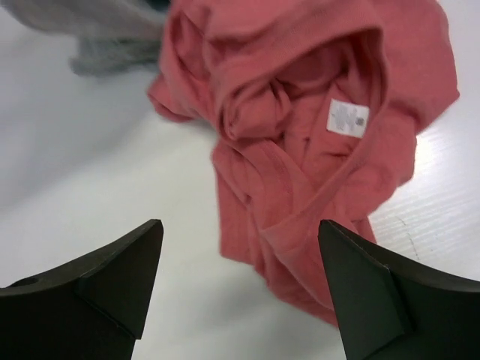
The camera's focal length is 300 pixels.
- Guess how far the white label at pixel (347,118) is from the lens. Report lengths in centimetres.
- It's roughly 23.4 cm from the lens.
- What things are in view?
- A crumpled red cloth with a small white tag, part of a grey cloth, a white surface and two black gripper fingers.
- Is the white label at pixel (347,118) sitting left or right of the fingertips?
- For the white label at pixel (347,118), it's right.
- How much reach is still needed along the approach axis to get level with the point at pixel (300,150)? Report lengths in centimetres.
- Approximately 9.4 cm.
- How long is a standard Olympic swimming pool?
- A standard Olympic swimming pool is 50 metres long.
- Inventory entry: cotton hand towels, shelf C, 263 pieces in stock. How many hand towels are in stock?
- 263 pieces
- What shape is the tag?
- Roughly rectangular
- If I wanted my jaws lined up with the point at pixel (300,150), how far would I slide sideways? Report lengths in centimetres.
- Probably 4.8 cm to the right.
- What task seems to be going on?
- The gripper seems to be handling crumpled cloth, perhaps to pick it up, sort it or fold it.
